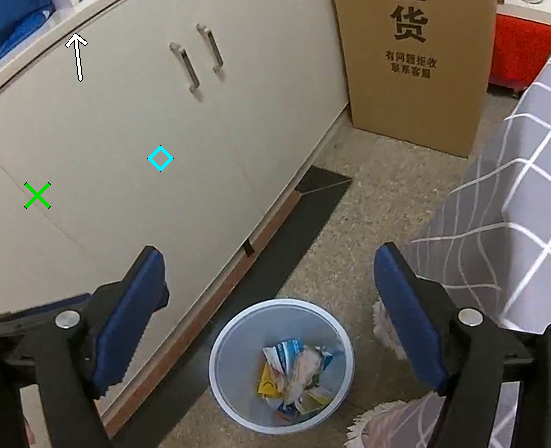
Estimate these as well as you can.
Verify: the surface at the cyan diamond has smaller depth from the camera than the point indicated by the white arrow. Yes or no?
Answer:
No.
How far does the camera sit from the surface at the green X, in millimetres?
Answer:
Relative to the camera, the surface at the green X sits at a depth of 438 mm.
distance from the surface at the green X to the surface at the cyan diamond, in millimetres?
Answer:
The real-world distance between the surface at the green X and the surface at the cyan diamond is approximately 246 mm.
